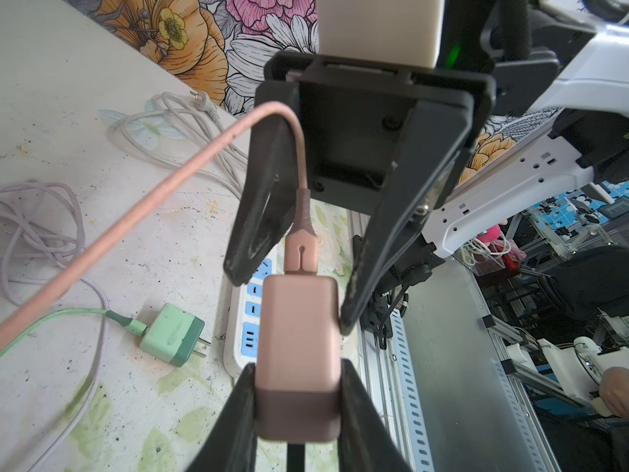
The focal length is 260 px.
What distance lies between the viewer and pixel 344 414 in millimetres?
81

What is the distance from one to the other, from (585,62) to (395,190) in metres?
0.253

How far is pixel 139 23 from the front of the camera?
500 mm

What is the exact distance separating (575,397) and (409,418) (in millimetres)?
738

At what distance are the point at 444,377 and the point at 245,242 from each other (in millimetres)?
569

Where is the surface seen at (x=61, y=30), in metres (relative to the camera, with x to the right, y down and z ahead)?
(-0.397, -0.302, 0.379)

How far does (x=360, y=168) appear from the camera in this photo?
13.9 cm

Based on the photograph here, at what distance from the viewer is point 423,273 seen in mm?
440

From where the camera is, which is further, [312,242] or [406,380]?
[406,380]

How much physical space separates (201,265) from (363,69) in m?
0.291

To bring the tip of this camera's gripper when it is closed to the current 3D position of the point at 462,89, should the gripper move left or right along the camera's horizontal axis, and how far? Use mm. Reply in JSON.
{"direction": "right", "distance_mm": 66}

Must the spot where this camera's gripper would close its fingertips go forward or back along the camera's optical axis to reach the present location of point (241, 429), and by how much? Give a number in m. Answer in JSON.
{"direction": "back", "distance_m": 0.026}

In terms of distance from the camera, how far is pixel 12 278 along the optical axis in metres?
0.211

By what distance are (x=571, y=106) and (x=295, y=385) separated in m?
0.325

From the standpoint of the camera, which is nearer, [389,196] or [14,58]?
[389,196]

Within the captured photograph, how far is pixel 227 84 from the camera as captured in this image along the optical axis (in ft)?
1.899

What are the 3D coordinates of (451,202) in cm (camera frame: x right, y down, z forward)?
(20.3, -4.8, 40.9)

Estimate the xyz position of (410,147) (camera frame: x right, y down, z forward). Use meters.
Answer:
(0.034, -0.030, 0.096)

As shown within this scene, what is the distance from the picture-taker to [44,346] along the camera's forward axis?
0.206 m

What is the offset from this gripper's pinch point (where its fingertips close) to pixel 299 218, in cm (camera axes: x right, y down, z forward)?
(0.0, -5.5, 2.1)

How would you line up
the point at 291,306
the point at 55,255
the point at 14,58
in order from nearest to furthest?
the point at 291,306
the point at 55,255
the point at 14,58

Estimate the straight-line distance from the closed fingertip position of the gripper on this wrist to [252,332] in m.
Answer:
0.219

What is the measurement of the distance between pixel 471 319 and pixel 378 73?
2.592 ft

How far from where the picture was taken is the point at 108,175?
312mm

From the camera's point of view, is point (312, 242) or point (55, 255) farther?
point (55, 255)

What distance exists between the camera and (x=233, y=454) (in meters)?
0.064

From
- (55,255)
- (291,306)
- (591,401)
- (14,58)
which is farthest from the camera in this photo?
(591,401)
